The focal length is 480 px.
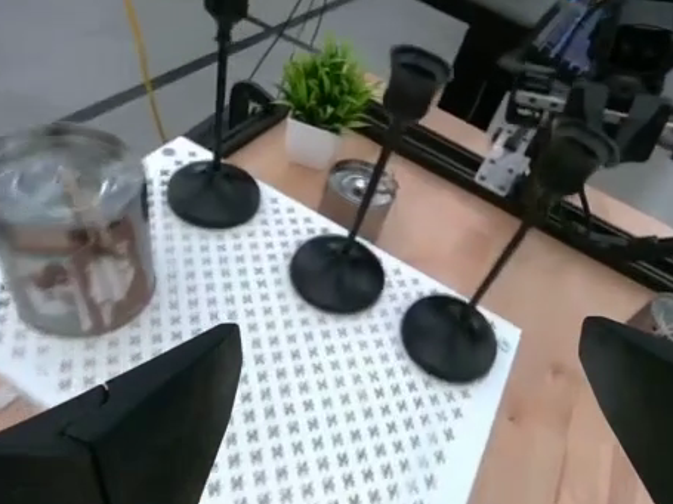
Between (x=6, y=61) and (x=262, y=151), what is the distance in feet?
6.600

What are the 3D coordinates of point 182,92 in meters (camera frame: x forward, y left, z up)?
(2.175, 0.684, 0.714)

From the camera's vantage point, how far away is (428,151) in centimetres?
69.6

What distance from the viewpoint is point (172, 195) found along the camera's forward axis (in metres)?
0.352

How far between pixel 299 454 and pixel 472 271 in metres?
0.376

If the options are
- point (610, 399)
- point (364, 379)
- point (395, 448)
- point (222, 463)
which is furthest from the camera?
point (364, 379)

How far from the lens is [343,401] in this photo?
0.936ft

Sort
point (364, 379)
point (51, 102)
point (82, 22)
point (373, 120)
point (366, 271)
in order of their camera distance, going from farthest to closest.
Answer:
1. point (82, 22)
2. point (51, 102)
3. point (373, 120)
4. point (366, 271)
5. point (364, 379)

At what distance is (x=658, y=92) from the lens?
1.300 ft

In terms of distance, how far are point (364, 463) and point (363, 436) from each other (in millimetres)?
15

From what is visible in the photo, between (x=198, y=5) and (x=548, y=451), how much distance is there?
299.7 centimetres

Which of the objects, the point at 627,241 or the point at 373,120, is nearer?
the point at 627,241

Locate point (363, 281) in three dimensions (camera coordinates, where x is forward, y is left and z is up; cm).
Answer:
(33.1, -1.9, -2.0)

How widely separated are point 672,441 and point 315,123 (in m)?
0.542

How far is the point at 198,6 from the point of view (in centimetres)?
275.9

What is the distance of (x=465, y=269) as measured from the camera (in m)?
0.574

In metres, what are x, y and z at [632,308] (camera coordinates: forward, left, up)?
(0.594, -0.382, -0.073)

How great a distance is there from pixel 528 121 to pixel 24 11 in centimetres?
269.5

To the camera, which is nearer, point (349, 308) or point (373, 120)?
point (349, 308)

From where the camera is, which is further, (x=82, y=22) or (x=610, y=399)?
(x=82, y=22)

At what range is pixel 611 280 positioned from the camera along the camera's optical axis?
2.039 ft

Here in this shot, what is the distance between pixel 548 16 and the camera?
0.902 m

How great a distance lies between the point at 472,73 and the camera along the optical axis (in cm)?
93.7
